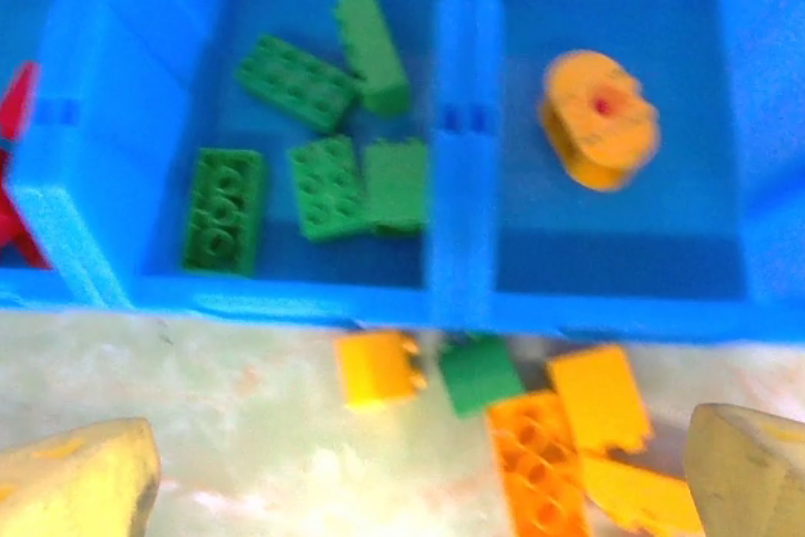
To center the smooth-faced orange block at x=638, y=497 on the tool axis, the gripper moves 9.1 cm right and 13.6 cm down.
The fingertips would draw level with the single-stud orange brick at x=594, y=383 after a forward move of 13.0 cm.
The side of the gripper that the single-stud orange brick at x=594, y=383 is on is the right.
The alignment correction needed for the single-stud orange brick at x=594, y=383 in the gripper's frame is 7.7 cm right and 10.3 cm down.
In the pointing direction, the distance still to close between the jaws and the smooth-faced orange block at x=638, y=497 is 10.0 cm.
